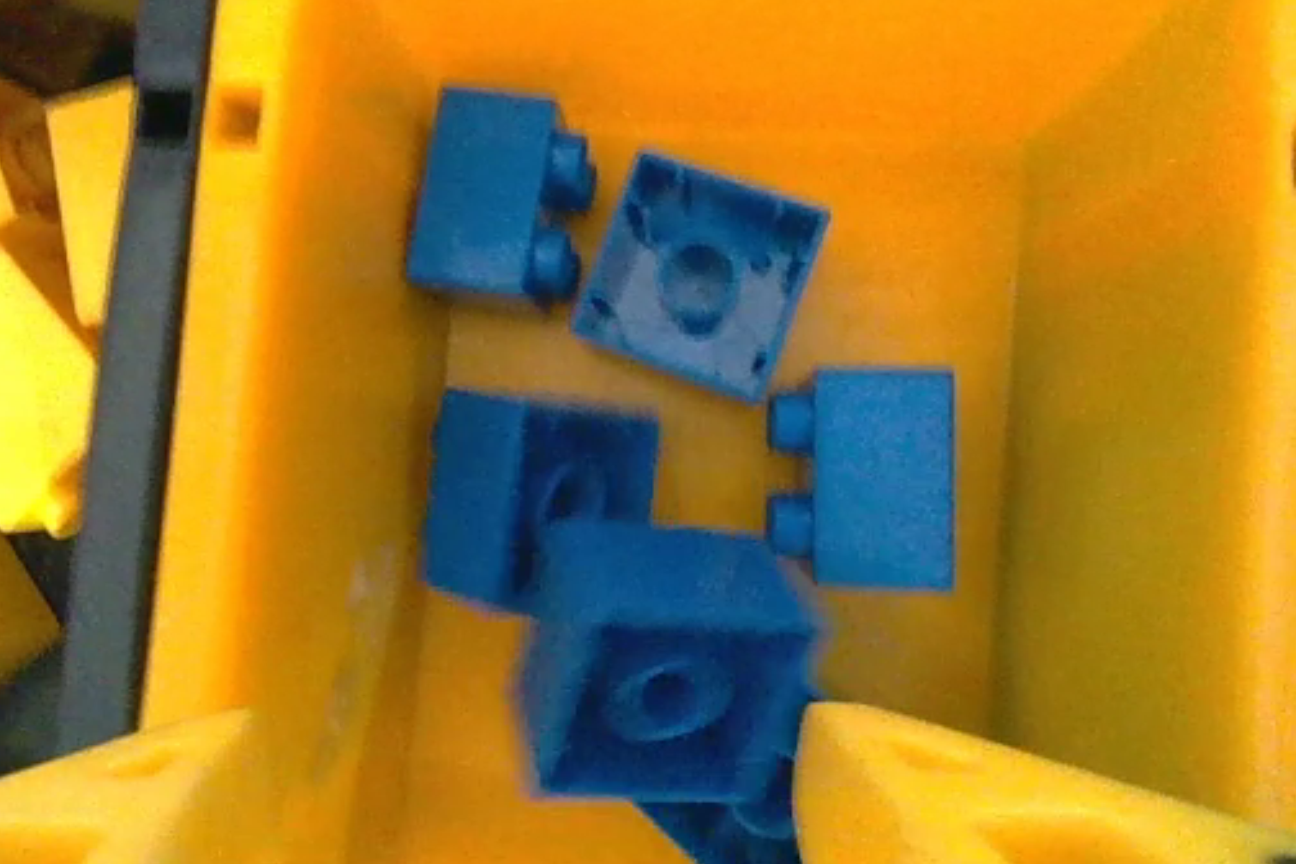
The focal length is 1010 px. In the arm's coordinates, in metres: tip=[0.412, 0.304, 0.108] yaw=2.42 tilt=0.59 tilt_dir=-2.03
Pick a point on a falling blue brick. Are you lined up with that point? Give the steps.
Falling blue brick: at (672, 700)
Going straight down, the gripper lands at: (573, 697)
Gap right in the image ≈ 0.011 m
Gap up in the image ≈ -0.001 m
Image right, in the arm's axes = (cos(yaw), sin(yaw)) = (cos(2.42), sin(2.42)) = (-0.751, 0.661)
Image up, in the arm's axes = (-sin(yaw), cos(yaw)) = (-0.661, -0.751)
Move = gap right * image right + gap up * image up = 0.011 * (-0.751, 0.661) + (-0.001) * (-0.661, -0.751) = (-0.008, 0.008) m
New position = tip + move = (0.412, 0.304) + (-0.008, 0.008) = (0.404, 0.312) m
Distance to move = sqrt((-0.008)^2 + 0.008^2) = 0.011 m
Lined up (within 0.02 m)? 0.011 < 0.02, so yes
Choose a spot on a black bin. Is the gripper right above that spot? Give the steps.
Black bin: at (147, 273)
Going straight down, the gripper lands at: (573, 697)
Gap right in the image ≈ -0.047 m
Gap up in the image ≈ 0.050 m
Image right, in the arm's axes = (cos(yaw), sin(yaw)) = (cos(2.42), sin(2.42)) = (-0.751, 0.661)
Image up, in the arm's axes = (-sin(yaw), cos(yaw)) = (-0.661, -0.751)
Move = gap right * image right + gap up * image up = -0.047 * (-0.751, 0.661) + 0.050 * (-0.661, -0.751) = (0.002, -0.069) m
New position = tip + move = (0.412, 0.304) + (0.002, -0.069) = (0.414, 0.235) m
Distance to move = sqrt(0.002^2 + (-0.069)^2) = 0.069 m
Lined up (within 0.02 m)? 0.069 >= 0.02, so no
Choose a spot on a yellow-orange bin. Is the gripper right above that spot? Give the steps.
Yellow-orange bin: at (1148, 399)
Going straight down, the gripper lands at: (573, 697)
Gap right in the image ≈ 0.067 m
Gap up in the image ≈ 0.035 m
Image right, in the arm's axes = (cos(yaw), sin(yaw)) = (cos(2.42), sin(2.42)) = (-0.751, 0.661)
Image up, in the arm's axes = (-sin(yaw), cos(yaw)) = (-0.661, -0.751)
Move = gap right * image right + gap up * image up = 0.067 * (-0.751, 0.661) + 0.035 * (-0.661, -0.751) = (-0.073, 0.018) m
New position = tip + move = (0.412, 0.304) + (-0.073, 0.018) = (0.339, 0.322) m
Distance to move = sqrt((-0.073)^2 + 0.018^2) = 0.075 m
Lined up (within 0.02 m)? 0.075 >= 0.02, so no
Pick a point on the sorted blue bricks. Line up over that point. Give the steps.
Sorted blue bricks: at (698, 273)
Going straight down, the gripper lands at: (573, 697)
Gap right in the image ≈ 0.016 m
Gap up in the image ≈ 0.059 m
Image right, in the arm's axes = (cos(yaw), sin(yaw)) = (cos(2.42), sin(2.42)) = (-0.751, 0.661)
Image up, in the arm's axes = (-sin(yaw), cos(yaw)) = (-0.661, -0.751)
Move = gap right * image right + gap up * image up = 0.016 * (-0.751, 0.661) + 0.059 * (-0.661, -0.751) = (-0.051, -0.034) m
New position = tip + move = (0.412, 0.304) + (-0.051, -0.034) = (0.361, 0.270) m
Distance to move = sqrt((-0.051)^2 + (-0.034)^2) = 0.061 m
Lined up to begin with (within 0.02 m)? 0.061 >= 0.02, so no
